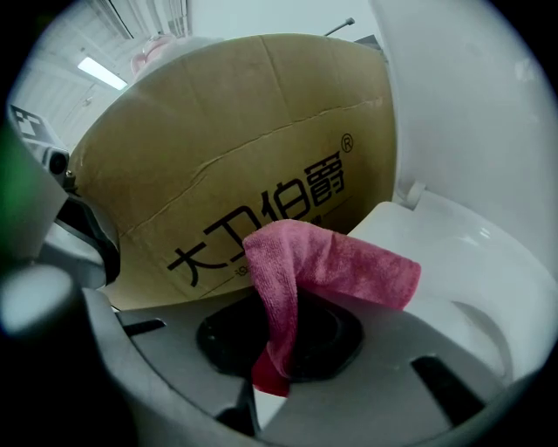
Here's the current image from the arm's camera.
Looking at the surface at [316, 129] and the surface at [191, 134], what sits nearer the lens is the surface at [191, 134].
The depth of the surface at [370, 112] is 7.6 in.
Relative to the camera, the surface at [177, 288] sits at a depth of 7.2 in.
